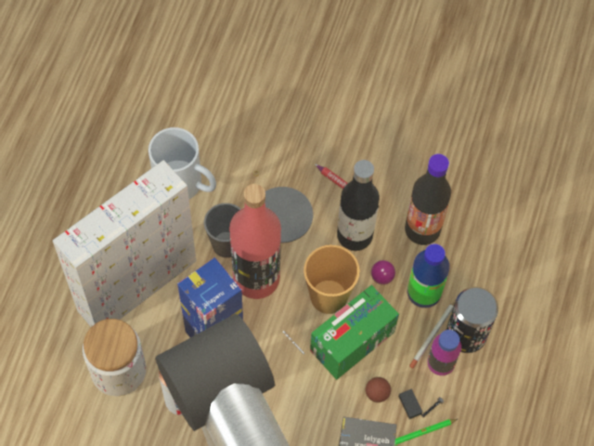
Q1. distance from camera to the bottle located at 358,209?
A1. ~6.7 ft

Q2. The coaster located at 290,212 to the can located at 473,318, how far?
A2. ~1.2 ft

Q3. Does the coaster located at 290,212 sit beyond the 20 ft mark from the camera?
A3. no

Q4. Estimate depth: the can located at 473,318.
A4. ~6.5 ft

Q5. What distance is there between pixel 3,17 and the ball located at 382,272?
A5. ~2.7 ft

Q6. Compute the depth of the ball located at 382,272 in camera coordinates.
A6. ~6.9 ft

